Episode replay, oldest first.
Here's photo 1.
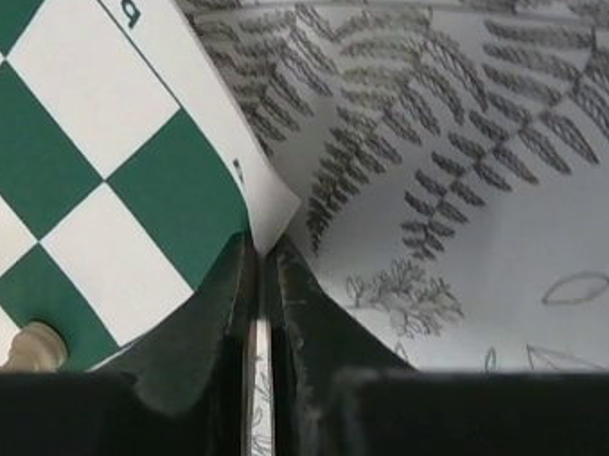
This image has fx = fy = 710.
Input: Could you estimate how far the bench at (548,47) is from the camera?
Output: 4 inches.
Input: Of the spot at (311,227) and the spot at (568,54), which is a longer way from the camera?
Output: The spot at (311,227).
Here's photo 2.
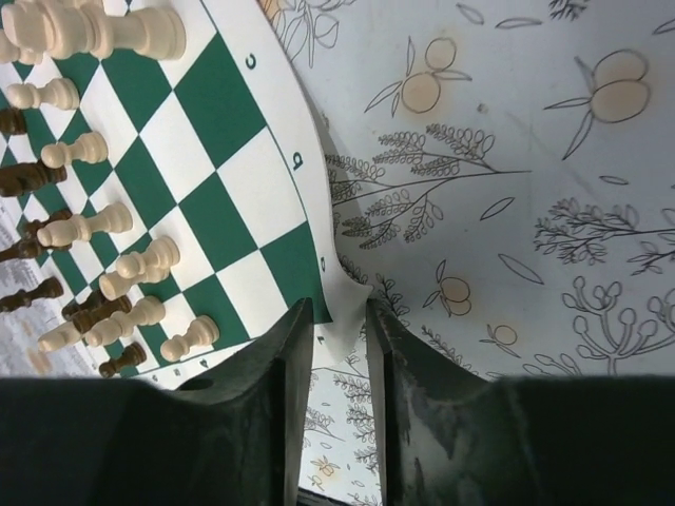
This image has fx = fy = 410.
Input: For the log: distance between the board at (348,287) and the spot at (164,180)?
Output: 4 inches.
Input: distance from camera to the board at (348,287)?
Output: 6 inches.
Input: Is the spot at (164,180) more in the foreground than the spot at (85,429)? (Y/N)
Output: N.
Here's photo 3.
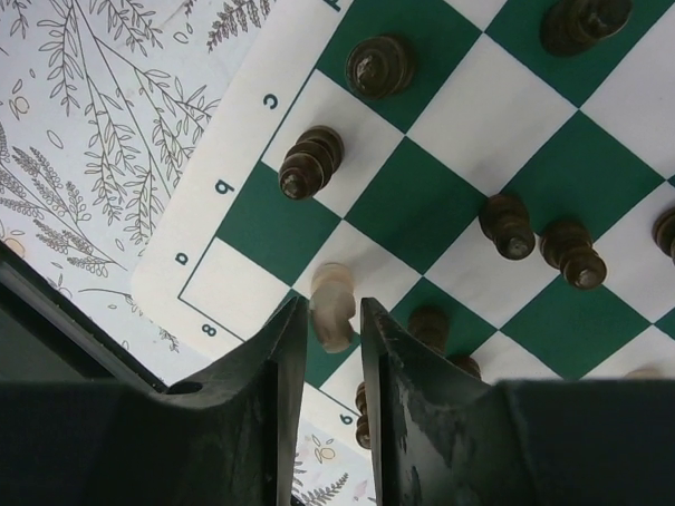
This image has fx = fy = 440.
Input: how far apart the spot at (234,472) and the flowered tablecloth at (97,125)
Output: 6 inches.
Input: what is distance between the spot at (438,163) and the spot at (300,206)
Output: 2 inches.
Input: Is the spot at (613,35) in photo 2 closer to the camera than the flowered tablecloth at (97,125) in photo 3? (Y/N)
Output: Y.
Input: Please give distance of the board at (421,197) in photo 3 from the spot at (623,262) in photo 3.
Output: 3 inches.
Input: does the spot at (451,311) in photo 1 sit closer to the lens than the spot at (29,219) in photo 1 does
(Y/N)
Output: Y.
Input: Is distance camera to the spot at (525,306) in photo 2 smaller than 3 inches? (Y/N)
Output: N.
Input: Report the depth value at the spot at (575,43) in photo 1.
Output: 4 inches.
